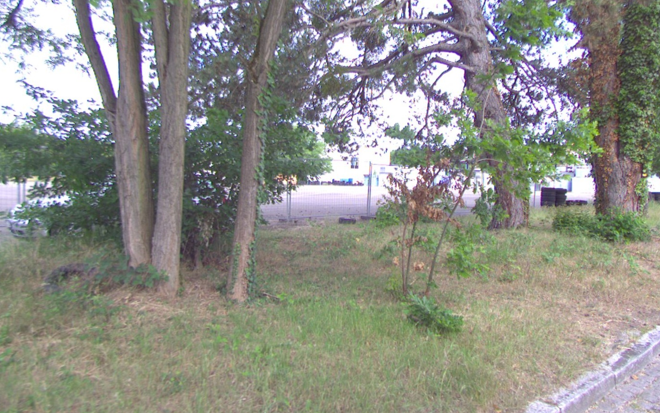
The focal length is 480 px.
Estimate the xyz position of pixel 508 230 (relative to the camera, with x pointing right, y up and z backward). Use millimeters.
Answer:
(3861, -504, -10366)

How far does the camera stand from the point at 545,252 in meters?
7.12

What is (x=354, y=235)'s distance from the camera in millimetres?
9746

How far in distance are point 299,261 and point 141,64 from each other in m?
3.69

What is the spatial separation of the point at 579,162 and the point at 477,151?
1061 mm

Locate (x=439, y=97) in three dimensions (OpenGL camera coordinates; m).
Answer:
(4.05, 3.86, -17.52)

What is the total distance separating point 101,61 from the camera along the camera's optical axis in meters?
5.13

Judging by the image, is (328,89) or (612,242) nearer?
(612,242)

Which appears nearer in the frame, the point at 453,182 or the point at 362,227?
the point at 453,182

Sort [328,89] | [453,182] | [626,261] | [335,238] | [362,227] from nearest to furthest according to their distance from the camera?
[453,182], [626,261], [335,238], [362,227], [328,89]

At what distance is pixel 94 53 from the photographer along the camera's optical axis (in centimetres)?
510

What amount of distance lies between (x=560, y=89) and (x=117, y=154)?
14740mm

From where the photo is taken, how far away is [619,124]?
10173mm

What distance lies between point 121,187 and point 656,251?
28.8 feet

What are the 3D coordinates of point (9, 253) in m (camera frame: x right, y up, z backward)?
(-3.70, -0.51, -5.58)

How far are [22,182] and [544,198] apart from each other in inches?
862

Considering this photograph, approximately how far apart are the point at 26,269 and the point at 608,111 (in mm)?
10864

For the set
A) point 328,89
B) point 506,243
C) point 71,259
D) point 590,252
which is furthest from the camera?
point 328,89

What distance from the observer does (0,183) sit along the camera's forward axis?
5.34 m

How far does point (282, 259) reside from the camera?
748 centimetres

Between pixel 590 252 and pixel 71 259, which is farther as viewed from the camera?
pixel 590 252

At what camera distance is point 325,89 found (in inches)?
522

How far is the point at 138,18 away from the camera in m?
1.75
